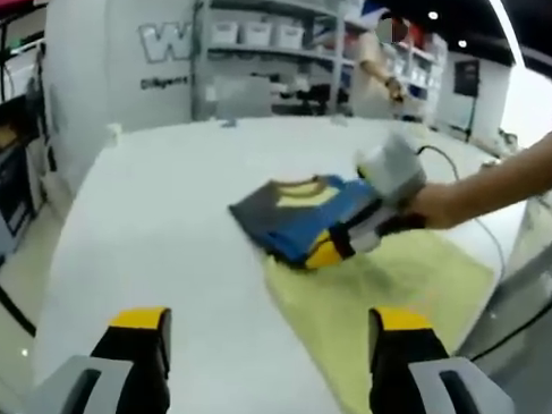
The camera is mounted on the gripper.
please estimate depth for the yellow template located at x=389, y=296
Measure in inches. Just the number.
11.2
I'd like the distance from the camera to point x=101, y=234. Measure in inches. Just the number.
13.4
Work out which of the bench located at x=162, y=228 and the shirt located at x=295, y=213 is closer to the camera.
bench
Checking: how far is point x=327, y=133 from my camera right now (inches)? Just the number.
39.6
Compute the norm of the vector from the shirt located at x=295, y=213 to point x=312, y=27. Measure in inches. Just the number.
128.8
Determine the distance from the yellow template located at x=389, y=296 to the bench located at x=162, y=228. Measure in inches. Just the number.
14.4
